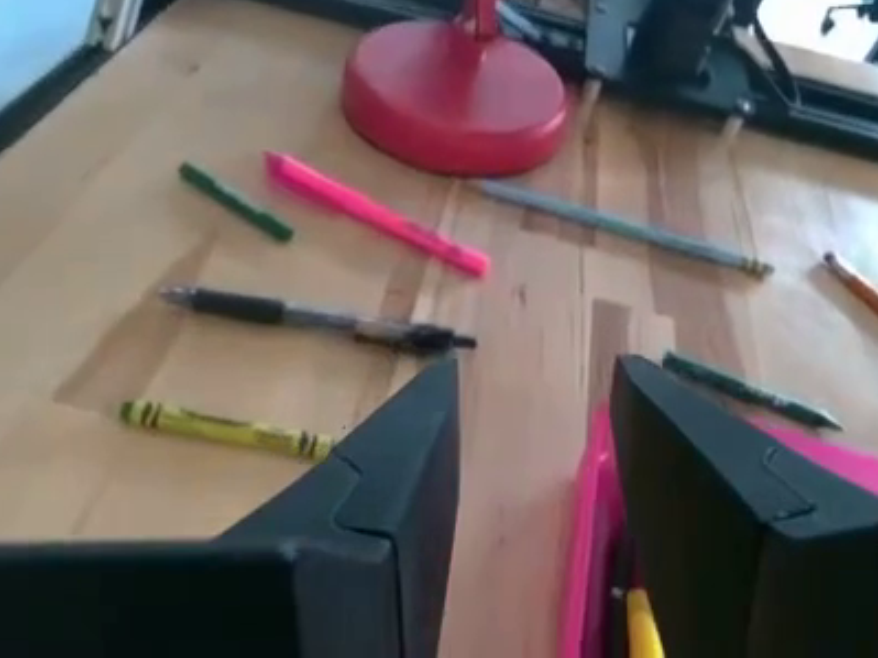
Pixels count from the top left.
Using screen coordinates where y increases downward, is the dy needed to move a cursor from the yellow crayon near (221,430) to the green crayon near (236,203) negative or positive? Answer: negative
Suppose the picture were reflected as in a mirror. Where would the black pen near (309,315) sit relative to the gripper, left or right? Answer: right
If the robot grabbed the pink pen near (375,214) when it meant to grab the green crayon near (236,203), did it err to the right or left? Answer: right
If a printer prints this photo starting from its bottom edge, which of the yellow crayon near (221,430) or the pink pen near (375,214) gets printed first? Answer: the yellow crayon
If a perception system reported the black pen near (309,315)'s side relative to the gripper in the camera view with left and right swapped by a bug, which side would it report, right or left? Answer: right
